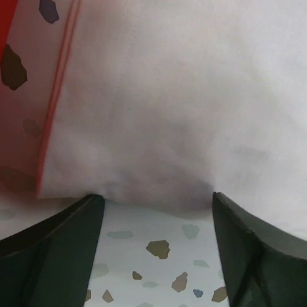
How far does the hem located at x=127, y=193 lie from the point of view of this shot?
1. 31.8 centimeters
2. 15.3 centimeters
2.
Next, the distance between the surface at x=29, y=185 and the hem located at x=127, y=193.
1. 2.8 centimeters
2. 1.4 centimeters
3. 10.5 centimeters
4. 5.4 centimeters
4.
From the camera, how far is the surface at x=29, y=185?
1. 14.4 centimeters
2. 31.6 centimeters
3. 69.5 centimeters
1.
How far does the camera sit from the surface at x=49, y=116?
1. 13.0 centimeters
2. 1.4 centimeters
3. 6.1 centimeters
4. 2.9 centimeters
1.
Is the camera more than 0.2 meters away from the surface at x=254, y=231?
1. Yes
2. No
2.
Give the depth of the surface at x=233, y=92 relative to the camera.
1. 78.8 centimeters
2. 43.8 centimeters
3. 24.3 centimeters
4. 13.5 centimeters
4.
